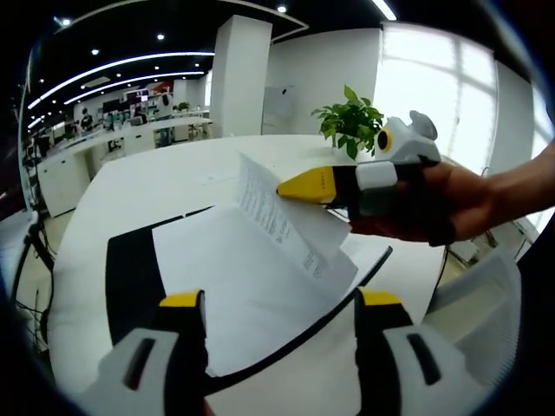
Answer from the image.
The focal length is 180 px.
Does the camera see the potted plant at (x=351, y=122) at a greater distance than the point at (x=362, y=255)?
yes
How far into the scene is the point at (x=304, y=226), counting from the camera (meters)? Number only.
0.159
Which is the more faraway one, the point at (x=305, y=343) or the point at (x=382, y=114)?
point at (x=382, y=114)
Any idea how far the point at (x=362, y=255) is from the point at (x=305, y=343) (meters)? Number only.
0.181
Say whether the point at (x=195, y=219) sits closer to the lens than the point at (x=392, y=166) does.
no
